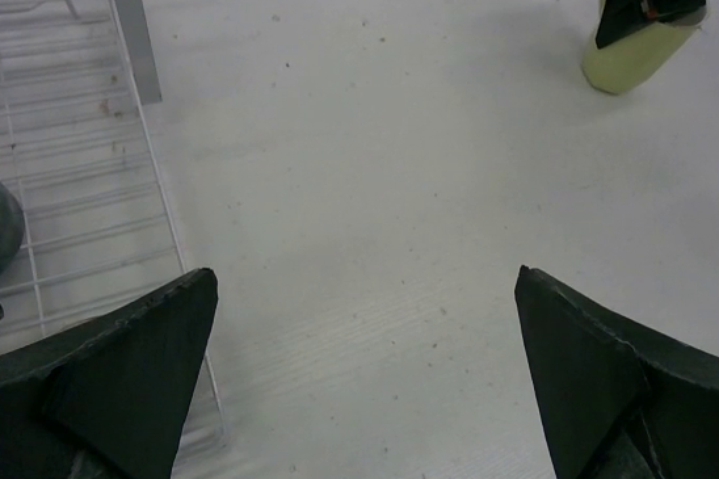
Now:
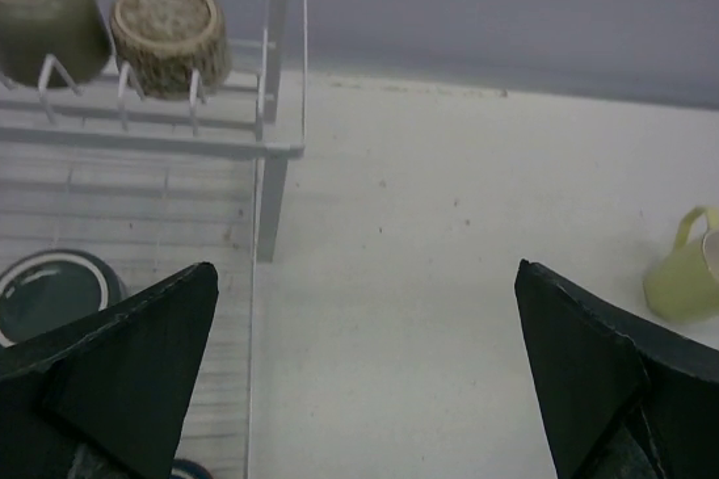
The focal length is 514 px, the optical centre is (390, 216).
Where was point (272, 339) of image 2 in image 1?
[193, 202]
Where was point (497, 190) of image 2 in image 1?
[405, 3]
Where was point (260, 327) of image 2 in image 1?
[175, 193]
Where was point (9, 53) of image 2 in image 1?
out of view
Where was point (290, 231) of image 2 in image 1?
[181, 86]
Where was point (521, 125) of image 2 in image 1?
out of view
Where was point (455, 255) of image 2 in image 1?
[378, 74]
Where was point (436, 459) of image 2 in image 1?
[417, 278]
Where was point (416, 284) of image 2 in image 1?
[344, 111]
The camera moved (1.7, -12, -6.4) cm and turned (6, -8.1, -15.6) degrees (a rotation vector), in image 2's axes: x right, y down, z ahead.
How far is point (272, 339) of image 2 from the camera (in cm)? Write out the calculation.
Same point in image 1: (193, 202)
Lens distortion: small
With the camera's turn undone = (193, 202) rotated by (-6, 8.1, 15.6) degrees = (275, 214)
Disparity in y = 214 − 339 = -125 px
Pixels from centre = 214 − 216 = -2 px
Depth = (focal length × move down − pixels from centre × move ahead) / disparity = (514 × (-12) − (-2) × (-6.4)) / (-125) = (-6168 − 12.8) / (-125) = -6180.8 / (-125) = 49.4 cm
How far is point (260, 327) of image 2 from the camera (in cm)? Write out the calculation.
Same point in image 1: (175, 193)
Lens distortion: small
With the camera's turn undone = (175, 193) rotated by (-6, 8.1, 15.6) degrees = (262, 201)
Disparity in y = 201 − 327 = -126 px
Pixels from centre = 201 − 216 = -15 px
Depth = (focal length × move down − pixels from centre × move ahead) / disparity = (514 × (-12) − (-15) × (-6.4)) / (-126) = (-6168 − 96) / (-126) = -6264 / (-126) = 49.7 cm
